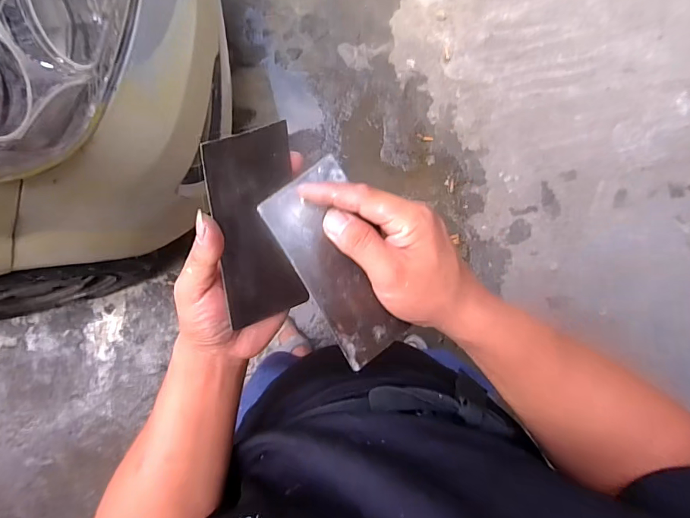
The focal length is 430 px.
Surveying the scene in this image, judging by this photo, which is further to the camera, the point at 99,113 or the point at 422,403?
the point at 99,113

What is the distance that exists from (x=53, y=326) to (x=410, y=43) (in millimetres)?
1561

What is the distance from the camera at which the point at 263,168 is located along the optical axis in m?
0.306

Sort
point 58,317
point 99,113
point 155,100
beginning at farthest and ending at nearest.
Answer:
point 58,317, point 155,100, point 99,113

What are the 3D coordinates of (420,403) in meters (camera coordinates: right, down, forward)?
(0.057, 0.111, 0.337)

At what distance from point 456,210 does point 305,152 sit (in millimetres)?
542

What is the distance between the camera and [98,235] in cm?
73.4

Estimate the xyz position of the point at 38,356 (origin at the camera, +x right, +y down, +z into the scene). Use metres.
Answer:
(-1.034, 0.329, 1.367)

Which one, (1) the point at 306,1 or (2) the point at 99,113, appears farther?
(1) the point at 306,1

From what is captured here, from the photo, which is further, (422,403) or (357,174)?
(357,174)

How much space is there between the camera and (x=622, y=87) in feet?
4.651

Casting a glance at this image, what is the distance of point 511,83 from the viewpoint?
1470 mm

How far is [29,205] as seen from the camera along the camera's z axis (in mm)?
573

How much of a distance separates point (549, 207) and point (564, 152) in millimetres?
180

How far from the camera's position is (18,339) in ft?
4.545

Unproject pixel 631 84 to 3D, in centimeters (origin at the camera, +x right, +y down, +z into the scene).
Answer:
(87.8, -53.7, 140.7)

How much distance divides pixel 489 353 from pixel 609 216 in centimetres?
130.4

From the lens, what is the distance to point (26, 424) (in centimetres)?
135.6

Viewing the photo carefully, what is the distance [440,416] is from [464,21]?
1542 mm

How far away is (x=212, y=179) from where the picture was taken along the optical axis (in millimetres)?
274

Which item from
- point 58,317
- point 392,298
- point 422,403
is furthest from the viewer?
point 58,317

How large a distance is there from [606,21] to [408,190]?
79.2 centimetres

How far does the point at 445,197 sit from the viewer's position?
58.01 inches
